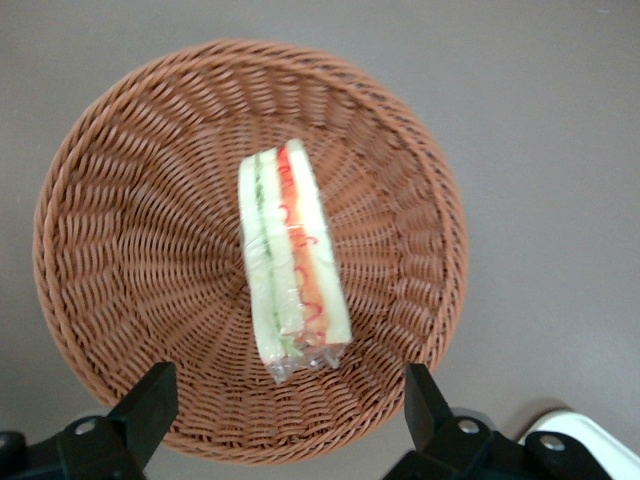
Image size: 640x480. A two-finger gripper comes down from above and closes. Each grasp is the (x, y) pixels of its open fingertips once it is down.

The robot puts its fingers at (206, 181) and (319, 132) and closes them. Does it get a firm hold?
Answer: No

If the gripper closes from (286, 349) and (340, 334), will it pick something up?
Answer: No

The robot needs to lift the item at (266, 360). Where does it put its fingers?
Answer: [[225, 289], [365, 268]]

